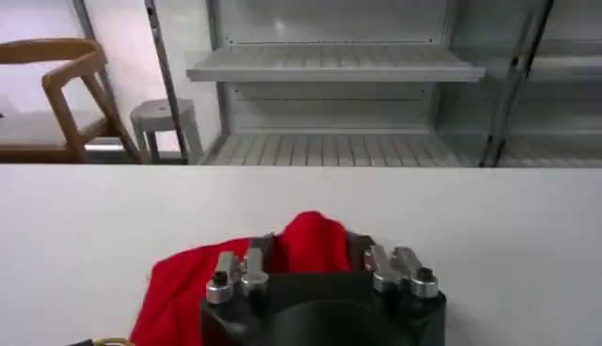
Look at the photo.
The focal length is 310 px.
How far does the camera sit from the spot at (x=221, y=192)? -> Approximately 0.287 metres
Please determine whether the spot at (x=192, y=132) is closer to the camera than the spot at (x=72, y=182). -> No
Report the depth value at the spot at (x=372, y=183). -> Approximately 0.295 metres
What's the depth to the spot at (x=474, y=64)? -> Approximately 0.996 metres
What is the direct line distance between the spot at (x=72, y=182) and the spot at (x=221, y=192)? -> Approximately 0.156 metres
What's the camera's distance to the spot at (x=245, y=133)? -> Approximately 1.429 metres
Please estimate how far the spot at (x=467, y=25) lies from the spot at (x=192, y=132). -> Approximately 1.020 metres
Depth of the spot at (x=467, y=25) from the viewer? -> Approximately 1.074 metres
